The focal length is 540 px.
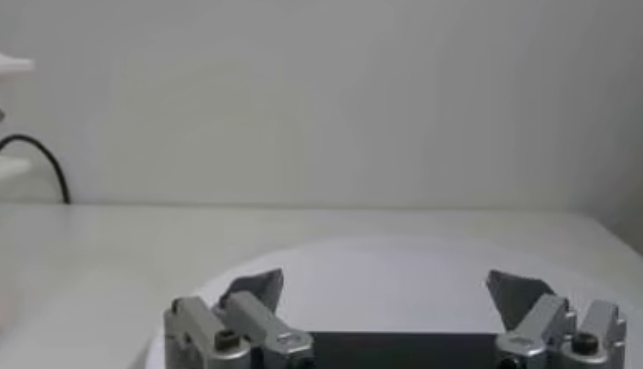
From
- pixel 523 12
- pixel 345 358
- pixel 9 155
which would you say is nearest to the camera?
pixel 345 358

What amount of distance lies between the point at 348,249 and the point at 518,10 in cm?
33.6

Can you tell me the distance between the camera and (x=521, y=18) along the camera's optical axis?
577mm

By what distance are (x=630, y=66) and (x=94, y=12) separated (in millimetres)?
607

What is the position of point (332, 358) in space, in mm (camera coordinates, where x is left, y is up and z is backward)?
(-3, -48, -152)

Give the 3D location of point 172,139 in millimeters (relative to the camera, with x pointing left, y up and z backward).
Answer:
(173, 54, -641)

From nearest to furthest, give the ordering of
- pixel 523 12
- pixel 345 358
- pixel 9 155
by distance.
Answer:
1. pixel 345 358
2. pixel 523 12
3. pixel 9 155

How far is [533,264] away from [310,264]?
0.598 feet

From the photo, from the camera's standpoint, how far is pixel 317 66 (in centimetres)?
60.5

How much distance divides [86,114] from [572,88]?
1.844ft

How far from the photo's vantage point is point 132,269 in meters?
0.502

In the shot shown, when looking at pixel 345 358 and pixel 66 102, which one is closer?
pixel 345 358

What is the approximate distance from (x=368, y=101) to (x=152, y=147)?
25.8 cm

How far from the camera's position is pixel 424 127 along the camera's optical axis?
0.619m

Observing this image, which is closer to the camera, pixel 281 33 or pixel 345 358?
pixel 345 358

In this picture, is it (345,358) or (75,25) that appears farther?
(75,25)

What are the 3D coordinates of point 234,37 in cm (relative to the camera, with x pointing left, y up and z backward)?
(9.6, 16.4, -60.0)

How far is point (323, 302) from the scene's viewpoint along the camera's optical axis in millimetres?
428

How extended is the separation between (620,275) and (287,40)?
0.414 m

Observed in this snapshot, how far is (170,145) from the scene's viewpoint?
0.643 meters

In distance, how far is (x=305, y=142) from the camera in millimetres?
632

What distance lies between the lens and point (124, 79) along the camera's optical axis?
624mm

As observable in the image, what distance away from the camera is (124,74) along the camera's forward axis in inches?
24.48
